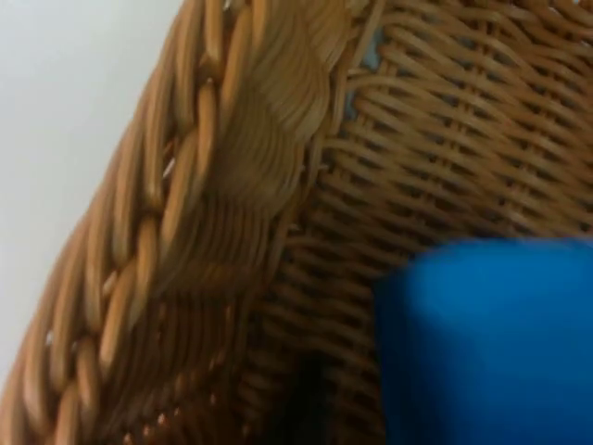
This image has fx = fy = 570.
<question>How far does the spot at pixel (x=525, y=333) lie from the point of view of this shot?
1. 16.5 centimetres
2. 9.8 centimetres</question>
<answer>2</answer>
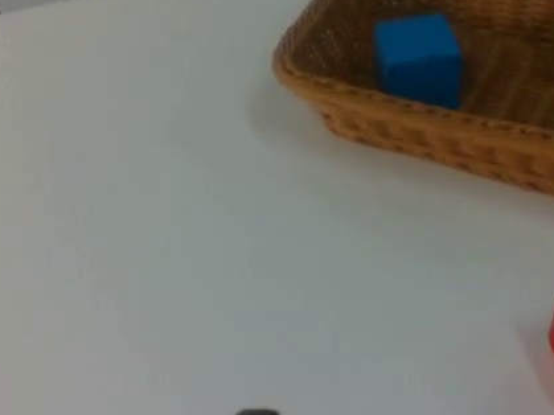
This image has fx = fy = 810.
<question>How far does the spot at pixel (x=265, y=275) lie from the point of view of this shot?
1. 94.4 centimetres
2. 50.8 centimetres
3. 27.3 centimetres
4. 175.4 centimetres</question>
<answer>2</answer>
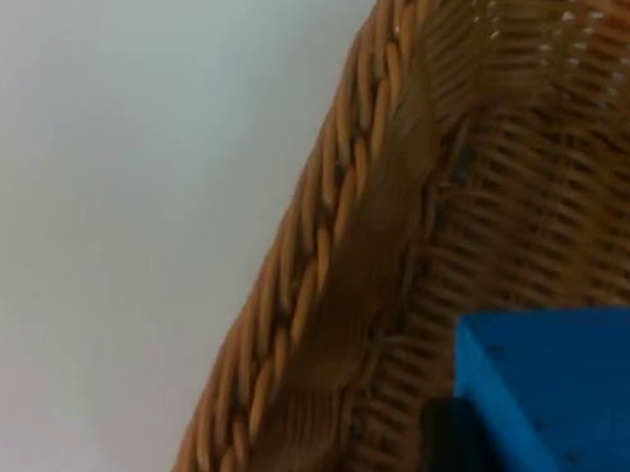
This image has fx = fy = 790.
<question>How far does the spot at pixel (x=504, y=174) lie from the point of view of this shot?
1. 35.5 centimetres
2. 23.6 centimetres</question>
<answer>2</answer>
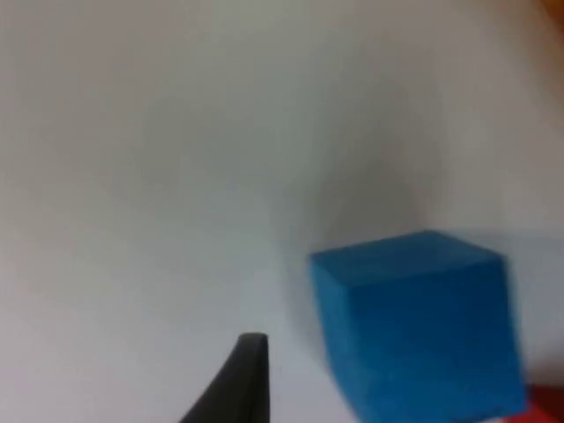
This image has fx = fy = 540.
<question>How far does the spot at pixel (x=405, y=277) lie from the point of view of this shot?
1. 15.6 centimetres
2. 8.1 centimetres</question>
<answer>1</answer>
